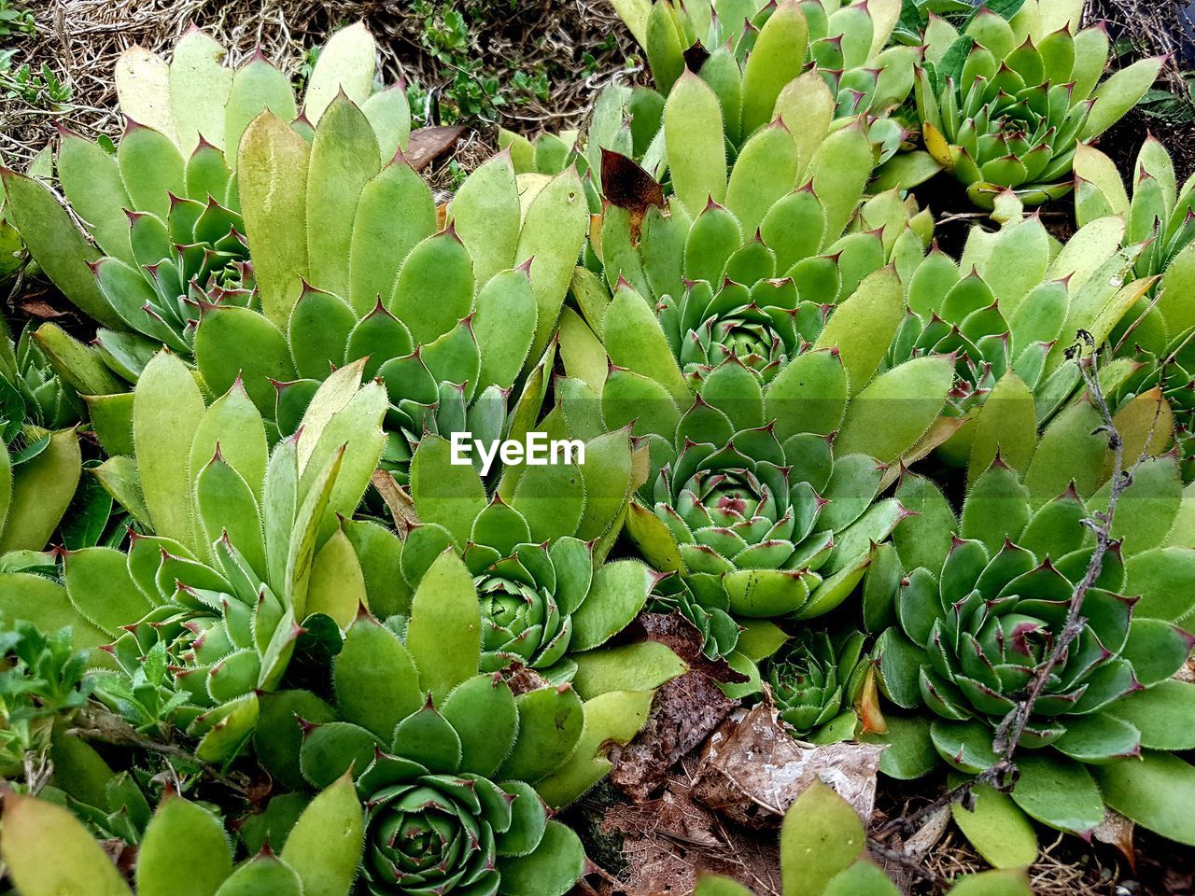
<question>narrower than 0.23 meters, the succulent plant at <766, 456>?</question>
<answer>yep</answer>
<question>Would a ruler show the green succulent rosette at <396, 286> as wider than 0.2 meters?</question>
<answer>nope</answer>
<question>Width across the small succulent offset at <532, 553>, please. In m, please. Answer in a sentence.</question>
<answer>The small succulent offset at <532, 553> is roughly 0.079 meters across.</answer>
